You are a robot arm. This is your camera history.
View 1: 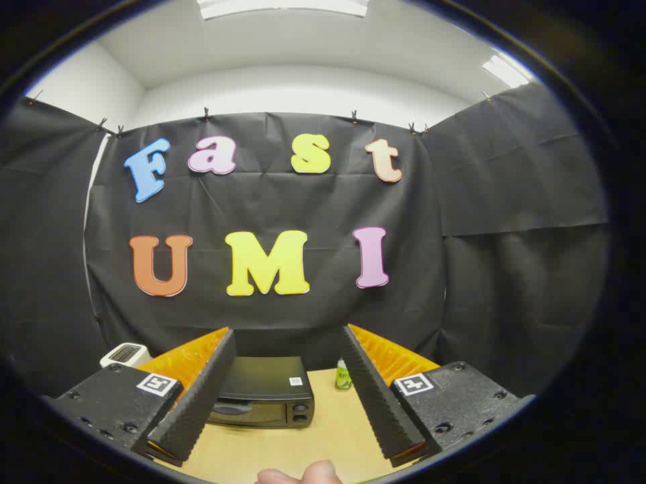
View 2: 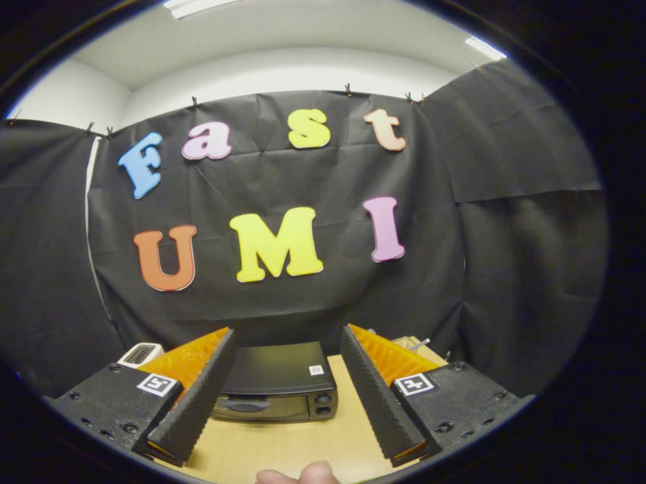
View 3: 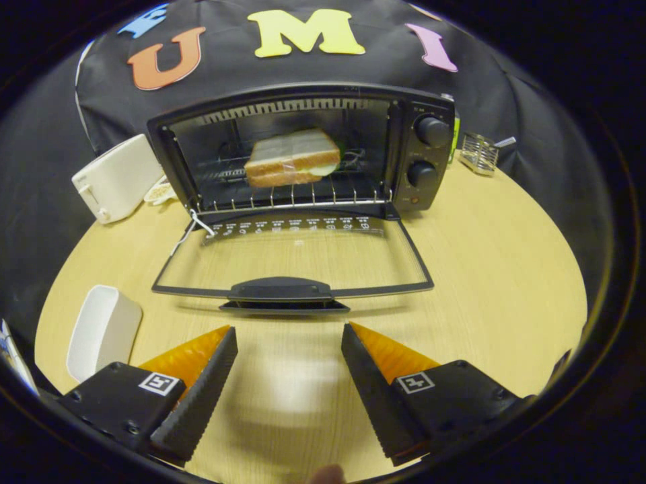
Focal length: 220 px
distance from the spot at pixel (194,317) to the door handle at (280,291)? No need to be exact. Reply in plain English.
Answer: The spot at pixel (194,317) and the door handle at (280,291) sit about 11 cm from each other.
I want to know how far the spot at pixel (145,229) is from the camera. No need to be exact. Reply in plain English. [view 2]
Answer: The camera sees the spot at pixel (145,229) at a depth of 72 cm.
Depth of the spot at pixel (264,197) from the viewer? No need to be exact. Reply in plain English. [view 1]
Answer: The distance from the camera to the spot at pixel (264,197) is 90 cm.
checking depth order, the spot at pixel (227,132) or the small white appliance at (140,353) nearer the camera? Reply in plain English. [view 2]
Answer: Of the spot at pixel (227,132) and the small white appliance at (140,353), the one in front from the camera's view is the small white appliance at (140,353).
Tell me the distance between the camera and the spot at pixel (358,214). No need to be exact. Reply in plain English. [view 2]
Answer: The spot at pixel (358,214) lies at roughly 91 cm from the camera.
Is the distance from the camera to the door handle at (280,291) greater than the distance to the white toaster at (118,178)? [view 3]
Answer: No.
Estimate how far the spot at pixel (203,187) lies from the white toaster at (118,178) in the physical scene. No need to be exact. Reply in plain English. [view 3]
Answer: The real-world distance between the white toaster at (118,178) and the spot at pixel (203,187) is approximately 25 cm.
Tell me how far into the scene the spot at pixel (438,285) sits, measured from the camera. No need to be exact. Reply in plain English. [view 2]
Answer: The camera depth at the spot at pixel (438,285) is 95 cm.
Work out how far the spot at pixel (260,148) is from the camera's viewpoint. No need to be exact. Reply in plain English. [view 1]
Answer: The estimated depth of the spot at pixel (260,148) from the camera is 91 cm.
